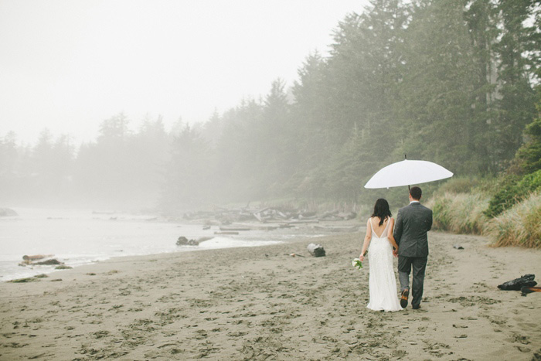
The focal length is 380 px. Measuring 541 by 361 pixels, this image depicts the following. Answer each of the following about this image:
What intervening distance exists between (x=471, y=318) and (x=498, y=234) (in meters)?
7.58

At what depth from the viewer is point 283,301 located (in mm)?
7074

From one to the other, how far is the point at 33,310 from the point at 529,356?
24.7 ft

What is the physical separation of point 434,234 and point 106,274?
1345 cm

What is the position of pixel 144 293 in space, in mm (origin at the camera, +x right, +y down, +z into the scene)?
(-2706, 2432, 8102)

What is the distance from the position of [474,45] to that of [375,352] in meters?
27.8

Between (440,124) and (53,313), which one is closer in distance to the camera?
(53,313)

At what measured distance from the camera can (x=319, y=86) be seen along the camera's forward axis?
172ft

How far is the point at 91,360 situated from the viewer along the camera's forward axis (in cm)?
428

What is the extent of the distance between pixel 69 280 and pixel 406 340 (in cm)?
876

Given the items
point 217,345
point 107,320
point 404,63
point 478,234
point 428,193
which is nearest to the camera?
point 217,345

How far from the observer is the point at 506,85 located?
79.6 feet

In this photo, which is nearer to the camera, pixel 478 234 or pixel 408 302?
pixel 408 302

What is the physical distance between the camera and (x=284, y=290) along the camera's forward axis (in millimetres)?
8039

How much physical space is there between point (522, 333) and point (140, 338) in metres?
4.84

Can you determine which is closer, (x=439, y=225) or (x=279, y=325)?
(x=279, y=325)

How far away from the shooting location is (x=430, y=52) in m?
29.3

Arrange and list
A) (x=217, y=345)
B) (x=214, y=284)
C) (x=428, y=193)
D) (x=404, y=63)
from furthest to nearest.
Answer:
(x=404, y=63) > (x=428, y=193) > (x=214, y=284) > (x=217, y=345)

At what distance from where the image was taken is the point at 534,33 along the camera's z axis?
22.3 metres

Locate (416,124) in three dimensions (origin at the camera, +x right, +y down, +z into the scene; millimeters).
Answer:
(11590, -4403, 29750)

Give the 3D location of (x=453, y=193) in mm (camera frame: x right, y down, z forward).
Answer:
(10088, 725, 20750)

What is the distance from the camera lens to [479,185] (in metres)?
19.9

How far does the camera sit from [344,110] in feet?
145
